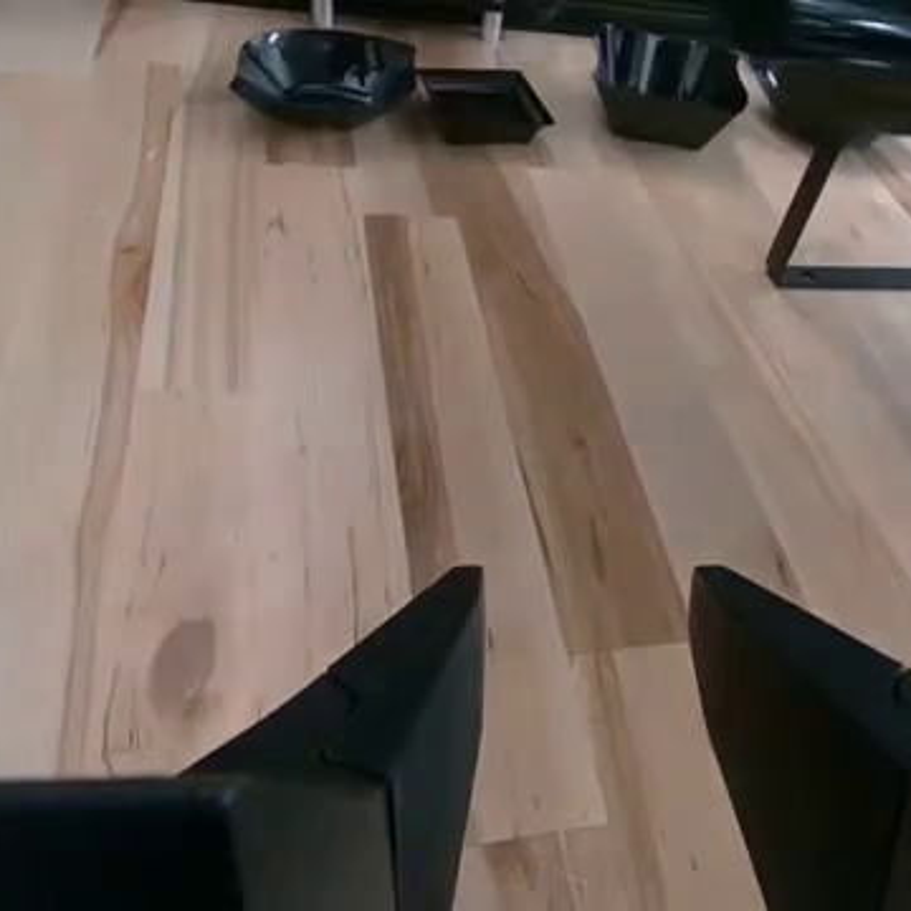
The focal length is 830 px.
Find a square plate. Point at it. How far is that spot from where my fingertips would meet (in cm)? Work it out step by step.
Where the fingertips would meet: pixel (602, 596), depth ≈ 10.9 cm
Square plate: pixel (487, 105), depth ≈ 44.3 cm
Ahead = object depth - fingertip depth = 44.3 - 10.9 = 33.4 cm
Right of the fingertips ≈ -3.0 cm
Down from the fingertips ≈ -20.8 cm
Distance = √(ahead² + right² + down²) = √(33.4² + (-3.0)² + (-20.8)²) = 39.5 cm
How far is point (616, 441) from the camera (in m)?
0.312
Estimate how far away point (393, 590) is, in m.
0.255
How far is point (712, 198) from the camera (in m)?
0.443
